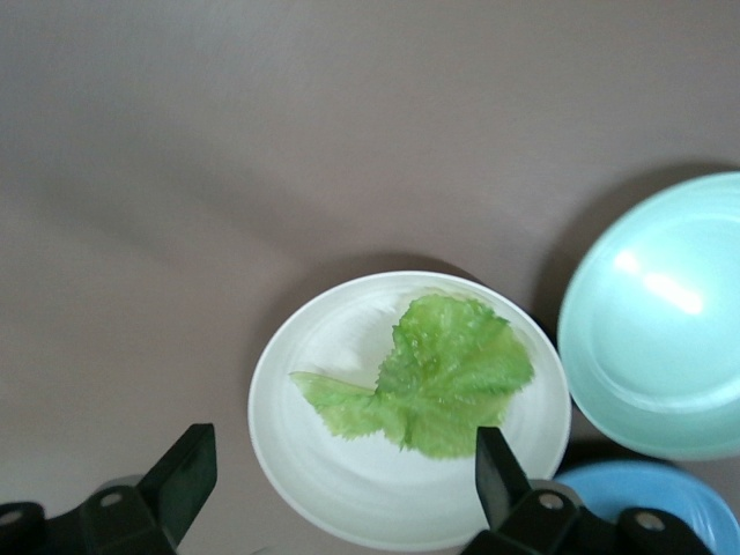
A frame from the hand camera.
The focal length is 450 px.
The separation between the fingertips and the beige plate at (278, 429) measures 185 millimeters.
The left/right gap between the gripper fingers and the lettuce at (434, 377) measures 53 millimeters to the right.
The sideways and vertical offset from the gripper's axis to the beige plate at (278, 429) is 61 millimeters to the left and 62 millimeters down.
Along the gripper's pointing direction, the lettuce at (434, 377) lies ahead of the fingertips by 153 millimeters.
